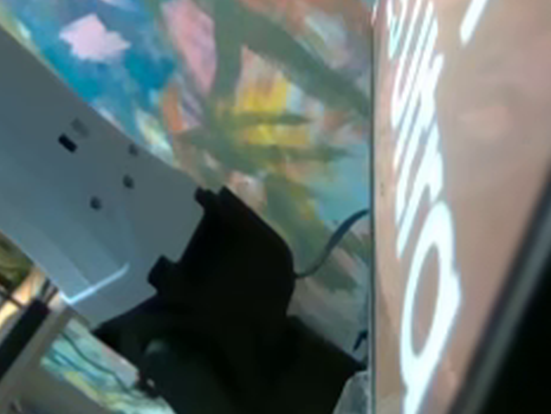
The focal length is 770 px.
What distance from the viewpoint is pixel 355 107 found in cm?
115.9

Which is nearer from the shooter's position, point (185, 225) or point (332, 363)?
point (185, 225)

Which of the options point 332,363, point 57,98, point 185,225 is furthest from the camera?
point 332,363

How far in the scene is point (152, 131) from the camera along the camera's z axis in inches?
59.49

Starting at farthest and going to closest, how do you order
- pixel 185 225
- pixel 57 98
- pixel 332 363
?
pixel 332 363, pixel 185 225, pixel 57 98

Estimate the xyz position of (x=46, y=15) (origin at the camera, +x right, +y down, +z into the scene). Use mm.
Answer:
(-388, -332, 1369)

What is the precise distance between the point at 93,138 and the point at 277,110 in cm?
92.9

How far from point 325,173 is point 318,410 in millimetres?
964

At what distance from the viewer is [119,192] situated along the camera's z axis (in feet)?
1.138

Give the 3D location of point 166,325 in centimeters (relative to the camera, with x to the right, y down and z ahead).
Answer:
(-4.7, 5.2, 36.2)

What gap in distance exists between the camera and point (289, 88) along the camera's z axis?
1202mm

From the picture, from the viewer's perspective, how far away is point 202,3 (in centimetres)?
114.4

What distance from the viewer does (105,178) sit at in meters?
0.345

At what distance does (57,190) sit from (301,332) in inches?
5.64

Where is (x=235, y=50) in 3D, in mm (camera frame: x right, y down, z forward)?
(-59, -243, 1198)

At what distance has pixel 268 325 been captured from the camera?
15.08 inches

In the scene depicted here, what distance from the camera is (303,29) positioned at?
1.081 metres

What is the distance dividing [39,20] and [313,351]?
45.45 inches

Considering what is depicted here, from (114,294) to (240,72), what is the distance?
0.918m

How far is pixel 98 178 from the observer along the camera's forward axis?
342 millimetres

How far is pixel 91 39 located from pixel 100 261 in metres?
1.091
